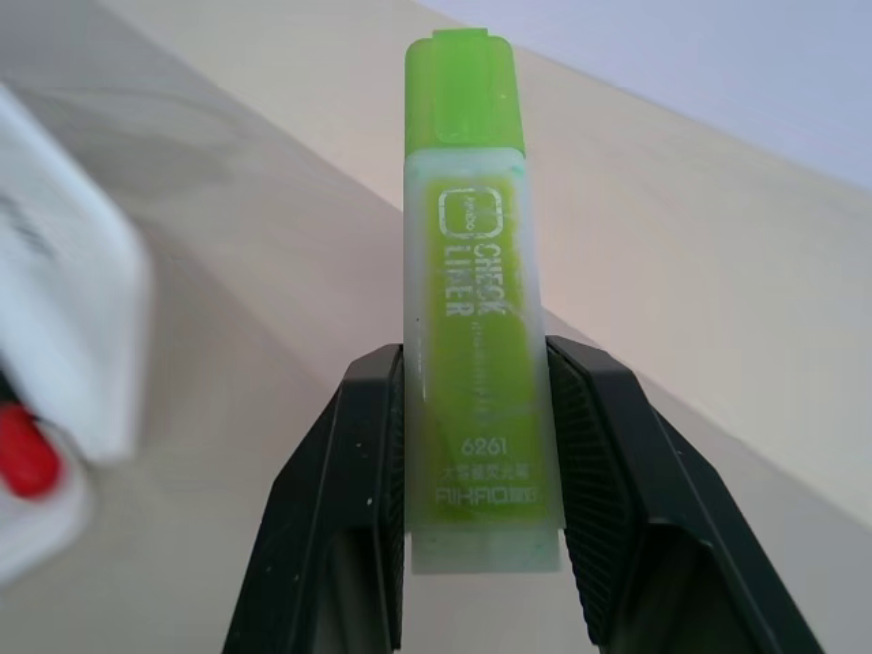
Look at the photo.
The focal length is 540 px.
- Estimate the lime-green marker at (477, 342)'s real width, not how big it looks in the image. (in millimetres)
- About 22 mm.
